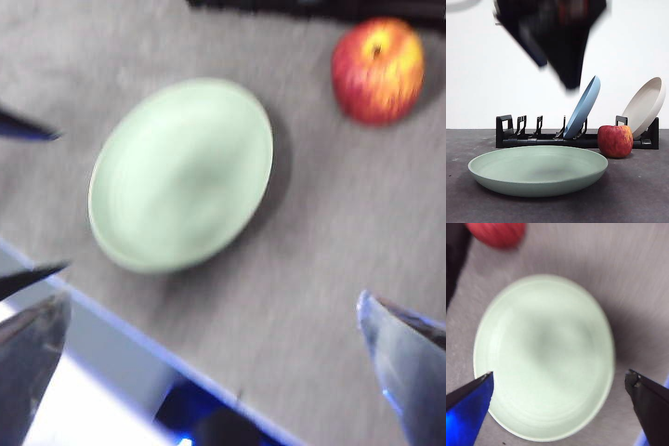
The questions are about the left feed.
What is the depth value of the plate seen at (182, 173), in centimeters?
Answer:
43.3 cm
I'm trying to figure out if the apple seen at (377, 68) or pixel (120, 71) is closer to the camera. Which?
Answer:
the apple seen at (377, 68)
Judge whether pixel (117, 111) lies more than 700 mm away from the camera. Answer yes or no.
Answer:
no
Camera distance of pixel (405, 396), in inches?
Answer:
4.3 in
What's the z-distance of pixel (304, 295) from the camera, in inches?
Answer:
13.2 in
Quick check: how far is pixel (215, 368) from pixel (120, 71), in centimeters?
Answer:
39.1 cm
